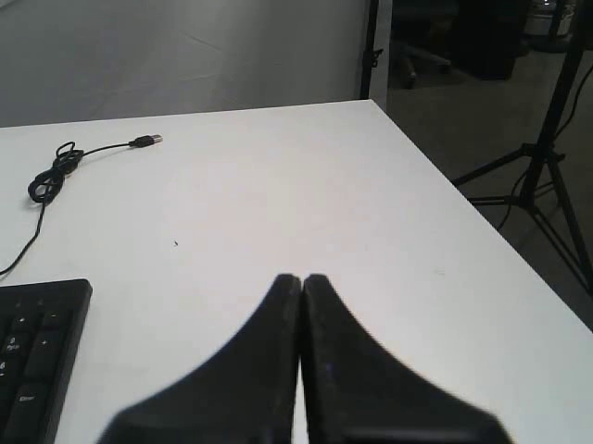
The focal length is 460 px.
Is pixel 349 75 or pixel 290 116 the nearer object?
pixel 290 116

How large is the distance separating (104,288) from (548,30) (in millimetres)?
3347

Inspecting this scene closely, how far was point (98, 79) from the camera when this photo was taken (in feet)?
2.801

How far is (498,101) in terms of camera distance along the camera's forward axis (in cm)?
231.2

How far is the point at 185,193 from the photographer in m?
0.435

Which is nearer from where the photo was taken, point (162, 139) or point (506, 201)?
point (162, 139)

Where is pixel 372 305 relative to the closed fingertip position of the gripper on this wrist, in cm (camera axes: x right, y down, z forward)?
(5.1, 3.8, 19.8)

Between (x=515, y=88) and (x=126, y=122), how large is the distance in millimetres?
2399

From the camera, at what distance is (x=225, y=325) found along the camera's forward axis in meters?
0.305

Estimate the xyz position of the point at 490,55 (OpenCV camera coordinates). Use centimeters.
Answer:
(105.5, -80.5, 249.7)

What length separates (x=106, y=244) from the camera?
374mm

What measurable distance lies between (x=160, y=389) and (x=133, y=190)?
0.741 ft

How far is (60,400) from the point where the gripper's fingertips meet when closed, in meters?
0.202

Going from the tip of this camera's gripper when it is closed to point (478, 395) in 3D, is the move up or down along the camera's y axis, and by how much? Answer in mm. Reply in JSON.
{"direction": "down", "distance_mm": 76}

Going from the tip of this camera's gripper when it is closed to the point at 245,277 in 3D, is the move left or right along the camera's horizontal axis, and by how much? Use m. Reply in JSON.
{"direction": "left", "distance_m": 0.040}

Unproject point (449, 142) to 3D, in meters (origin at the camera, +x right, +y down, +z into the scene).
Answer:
(0.650, -0.255, 1.935)

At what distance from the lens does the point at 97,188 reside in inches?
17.48

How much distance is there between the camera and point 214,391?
0.204 feet

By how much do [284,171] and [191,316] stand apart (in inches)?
8.01

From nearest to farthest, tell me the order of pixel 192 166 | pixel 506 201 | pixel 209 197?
pixel 209 197, pixel 192 166, pixel 506 201

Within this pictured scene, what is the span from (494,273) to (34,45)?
32.24 inches

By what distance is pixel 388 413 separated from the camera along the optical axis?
56mm

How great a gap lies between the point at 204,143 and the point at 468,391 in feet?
1.225

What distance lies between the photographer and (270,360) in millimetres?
73

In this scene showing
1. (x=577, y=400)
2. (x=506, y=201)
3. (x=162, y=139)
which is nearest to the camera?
(x=577, y=400)

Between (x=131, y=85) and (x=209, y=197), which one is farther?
(x=131, y=85)

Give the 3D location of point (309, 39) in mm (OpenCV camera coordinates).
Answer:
(29, -339, 945)
